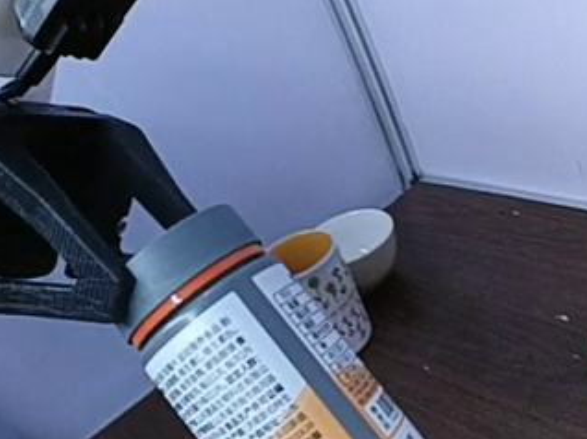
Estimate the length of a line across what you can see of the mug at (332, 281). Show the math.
Physical size ≈ 12.9 cm
Endpoints: (293, 234), (372, 329)
Apparent size = √((372 - 293)² + (329 - 234)²) = 124 px
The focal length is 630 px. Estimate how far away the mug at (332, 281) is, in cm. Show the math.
Distance = focal length × physical size / apparent size = 630 × 12.9 / 124 = 65.5 cm
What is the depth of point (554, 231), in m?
0.67
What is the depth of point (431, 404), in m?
0.54
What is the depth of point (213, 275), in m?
0.17
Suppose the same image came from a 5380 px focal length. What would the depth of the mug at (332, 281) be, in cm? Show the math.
Distance = focal length × physical size / apparent size = 5380 × 12.9 / 124 = 559.7 cm
